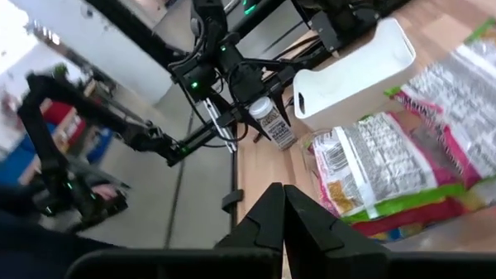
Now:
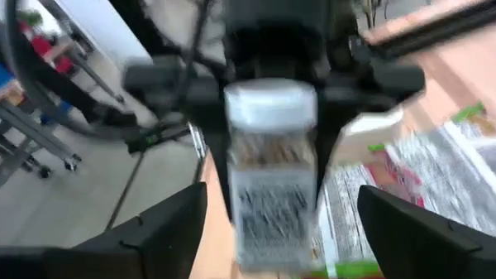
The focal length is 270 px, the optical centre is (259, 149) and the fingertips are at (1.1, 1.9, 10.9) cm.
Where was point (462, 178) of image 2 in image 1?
[484, 93]
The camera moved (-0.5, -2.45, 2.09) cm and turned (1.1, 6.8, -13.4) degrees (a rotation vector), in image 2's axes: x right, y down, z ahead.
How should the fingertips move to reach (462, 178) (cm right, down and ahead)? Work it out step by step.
Match in image 1: (484, 93)
Lens distortion: small
Without the rotation = (484, 93) rotated by (-1.1, -6.8, 13.4) degrees = (440, 148)
Disparity in y = 148 - 178 = -30 px
Pixels from centre = 148 - 149 = -1 px
Depth = (focal length × move down - pixels from centre × move ahead) / disparity = (270 × (-2.45) - (-1) × 2.09) / (-30) = (-661.5 - (-2.09)) / (-30) = -659.41 / (-30) = 22.0 cm
Right of the camera ≈ 16.8 cm
Down from the camera ≈ 2.3 cm
From the fingertips = (right, down, depth) - fingertips = (16.8, 2.3, 22.0) - (1.1, 1.9, 10.9) = (15.7, 0.4, 11.1) cm
Between the fingers? no
